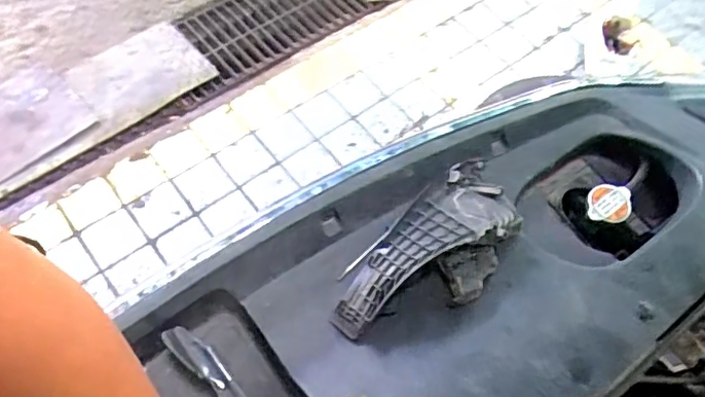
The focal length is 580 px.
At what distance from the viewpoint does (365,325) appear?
0.51m

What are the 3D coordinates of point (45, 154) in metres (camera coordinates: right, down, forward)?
(-1.086, -0.155, 2.048)

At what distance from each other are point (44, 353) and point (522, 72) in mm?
1847

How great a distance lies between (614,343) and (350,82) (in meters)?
1.57

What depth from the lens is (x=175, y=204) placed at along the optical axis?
186.3 centimetres

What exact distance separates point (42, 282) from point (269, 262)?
258 mm

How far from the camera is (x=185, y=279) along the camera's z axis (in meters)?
0.51

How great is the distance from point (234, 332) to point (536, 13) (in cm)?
185.9

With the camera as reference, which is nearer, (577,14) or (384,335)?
(384,335)

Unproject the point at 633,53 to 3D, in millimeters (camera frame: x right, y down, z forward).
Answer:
(906, -465, 1865)

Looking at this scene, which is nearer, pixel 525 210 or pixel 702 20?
pixel 525 210

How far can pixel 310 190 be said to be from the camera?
21.79 inches

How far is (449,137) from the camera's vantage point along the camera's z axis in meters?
0.60

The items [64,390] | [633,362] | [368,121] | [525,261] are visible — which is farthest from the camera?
[368,121]

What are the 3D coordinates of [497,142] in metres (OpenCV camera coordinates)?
(0.152, -0.059, 0.605)

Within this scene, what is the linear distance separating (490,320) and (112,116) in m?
1.99

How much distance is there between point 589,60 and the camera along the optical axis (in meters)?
1.91

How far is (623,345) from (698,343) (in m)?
0.20

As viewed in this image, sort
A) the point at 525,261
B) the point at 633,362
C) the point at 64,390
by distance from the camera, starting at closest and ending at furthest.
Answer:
the point at 64,390
the point at 633,362
the point at 525,261

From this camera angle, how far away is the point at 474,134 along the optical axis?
60.2cm

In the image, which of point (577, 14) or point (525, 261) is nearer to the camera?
point (525, 261)

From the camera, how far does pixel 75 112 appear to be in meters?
2.06

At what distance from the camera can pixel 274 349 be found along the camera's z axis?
1.674 ft
